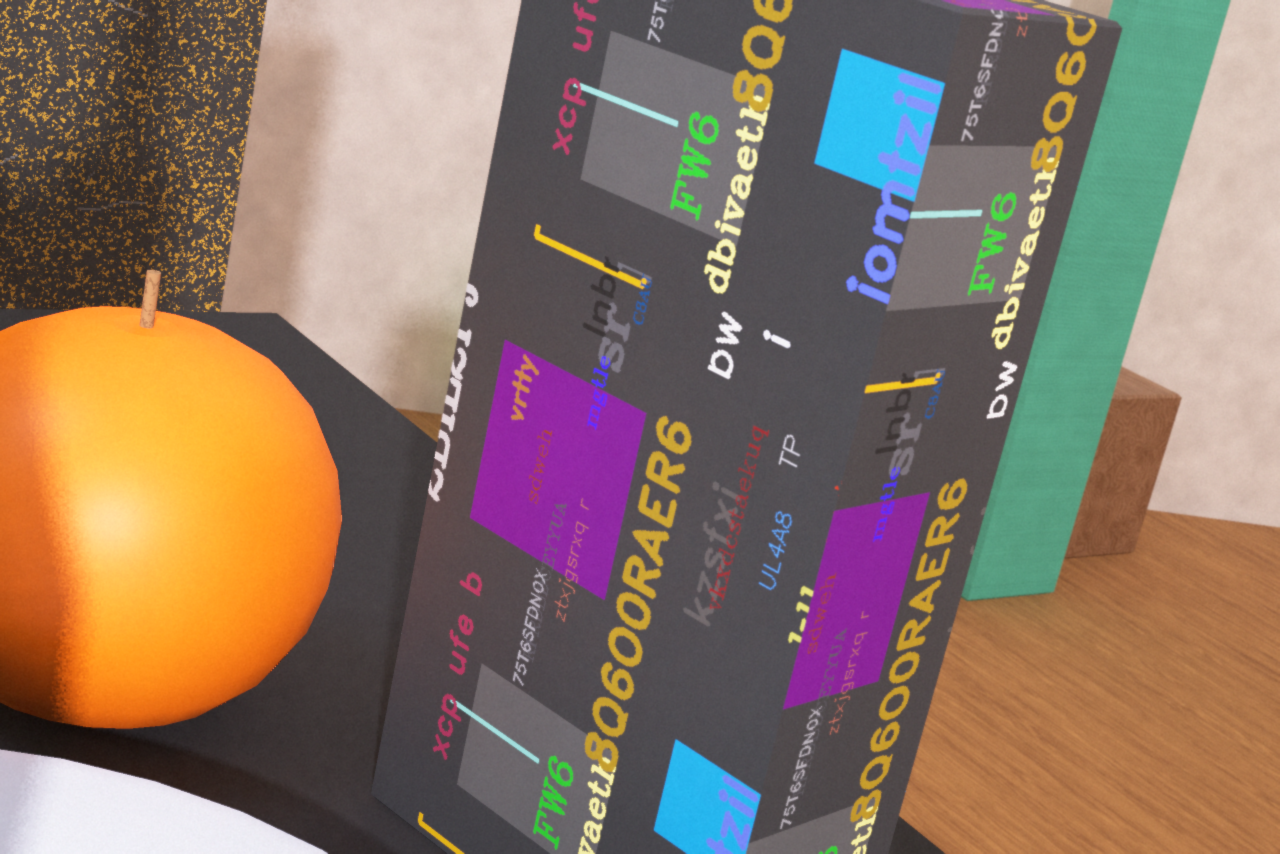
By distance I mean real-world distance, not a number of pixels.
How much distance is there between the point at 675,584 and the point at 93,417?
10.4 centimetres

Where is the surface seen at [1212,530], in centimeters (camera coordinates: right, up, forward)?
(84.6, -15.3, 304.1)

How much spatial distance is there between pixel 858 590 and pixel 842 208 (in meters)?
0.059

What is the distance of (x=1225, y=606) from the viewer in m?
2.746

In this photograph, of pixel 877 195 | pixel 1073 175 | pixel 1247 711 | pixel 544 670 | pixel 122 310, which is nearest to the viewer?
pixel 877 195

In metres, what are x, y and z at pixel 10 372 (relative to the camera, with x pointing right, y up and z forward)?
(-0.108, 0.009, 0.353)

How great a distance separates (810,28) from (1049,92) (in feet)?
0.118

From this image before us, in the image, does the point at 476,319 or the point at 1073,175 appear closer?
the point at 1073,175

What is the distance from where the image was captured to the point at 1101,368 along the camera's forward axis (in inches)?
99.72

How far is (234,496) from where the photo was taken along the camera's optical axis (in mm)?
351

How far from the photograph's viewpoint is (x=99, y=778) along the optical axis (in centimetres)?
32.6

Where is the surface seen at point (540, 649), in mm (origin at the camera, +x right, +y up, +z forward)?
(-17, -37, 342)

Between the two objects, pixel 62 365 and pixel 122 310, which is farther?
pixel 122 310

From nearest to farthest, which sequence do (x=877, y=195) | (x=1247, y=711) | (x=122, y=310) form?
(x=877, y=195)
(x=122, y=310)
(x=1247, y=711)

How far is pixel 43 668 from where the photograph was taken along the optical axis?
0.349 meters

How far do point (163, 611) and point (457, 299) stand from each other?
242.5cm

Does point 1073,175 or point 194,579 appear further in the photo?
point 194,579

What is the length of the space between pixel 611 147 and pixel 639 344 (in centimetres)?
3.1

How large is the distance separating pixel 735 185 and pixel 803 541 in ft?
0.175

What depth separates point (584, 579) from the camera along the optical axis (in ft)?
1.093

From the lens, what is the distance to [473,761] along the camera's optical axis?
357 mm

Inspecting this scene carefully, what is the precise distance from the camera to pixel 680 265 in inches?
12.30

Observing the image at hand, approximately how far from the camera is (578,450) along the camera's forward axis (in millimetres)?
331
